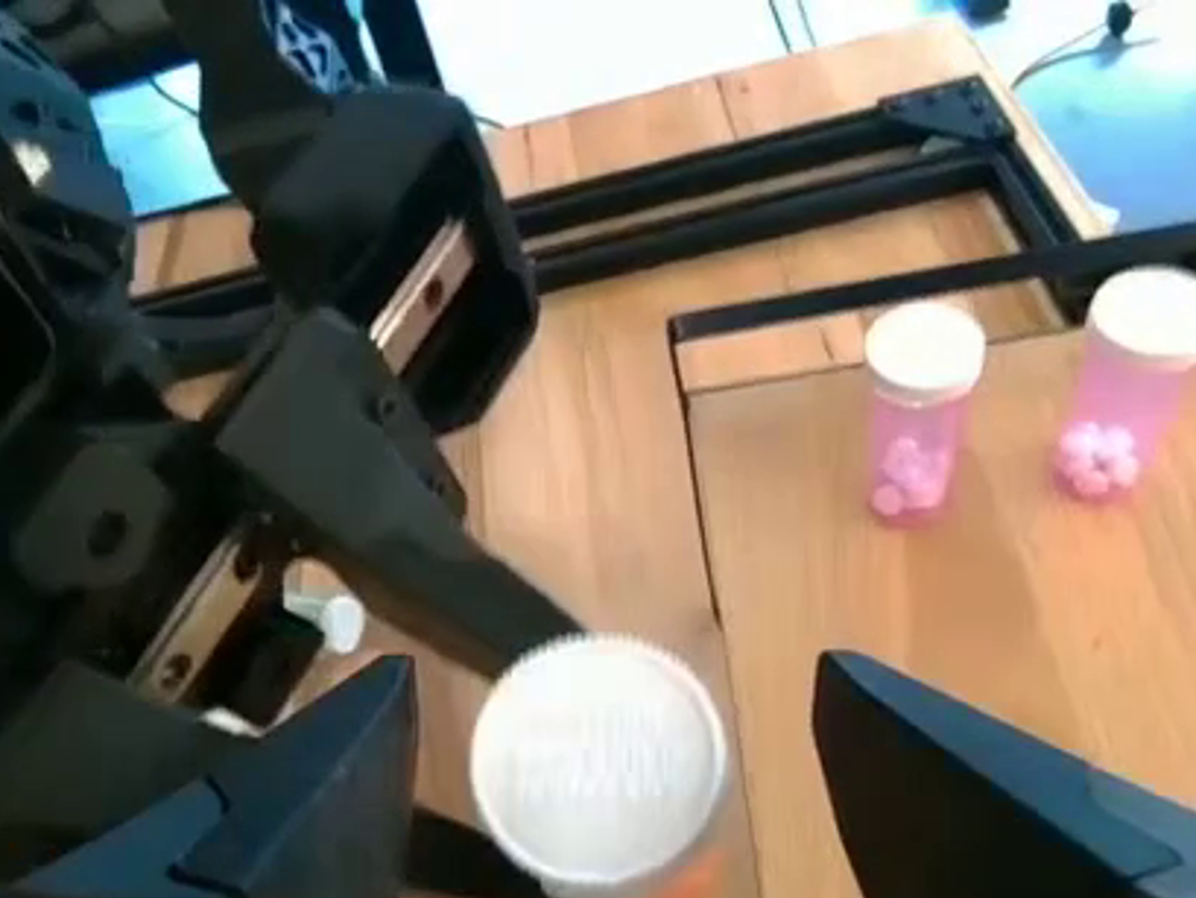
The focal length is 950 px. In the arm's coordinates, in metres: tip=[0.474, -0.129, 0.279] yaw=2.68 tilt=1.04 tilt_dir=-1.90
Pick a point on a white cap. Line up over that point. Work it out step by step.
White cap: pixel (600, 764)
Going straight down, the gripper lands at: (632, 688)
Error right in the picture ≈ -0.003 m
Error up in the picture ≈ -0.012 m
Picture right, in the arm's axes = (cos(yaw), sin(yaw)) = (cos(2.68), sin(2.68)) = (-0.895, 0.445)
Picture up, in the arm's axes = (-sin(yaw), cos(yaw)) = (-0.445, -0.895)
Move = error right × picture right + error up × picture up = -0.003 × (-0.895, 0.445) + (-0.012) × (-0.445, -0.895) = (0.008, 0.009) m
Target = tip + move = (0.474, -0.129) + (0.008, 0.009) = (0.482, -0.120) m
Distance to move = √(0.008² + 0.009²) = 0.012 m
Lined up before the move (within 0.02 m)? 0.012 < 0.02, so yes
